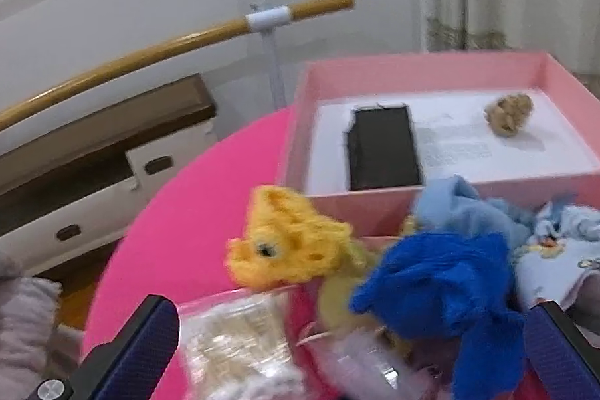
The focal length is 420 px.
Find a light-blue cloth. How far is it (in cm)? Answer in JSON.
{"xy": [457, 208], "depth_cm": 25.2}
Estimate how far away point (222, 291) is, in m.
0.295
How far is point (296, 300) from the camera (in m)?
0.262
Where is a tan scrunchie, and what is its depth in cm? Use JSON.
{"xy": [509, 112], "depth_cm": 40.6}
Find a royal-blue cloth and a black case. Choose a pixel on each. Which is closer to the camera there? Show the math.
Royal-blue cloth: pixel (448, 290), depth ≈ 18.5 cm
Black case: pixel (385, 148), depth ≈ 36.7 cm
Depths: 18.5 < 36.7
Closer to the camera: royal-blue cloth
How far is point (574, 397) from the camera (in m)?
0.075
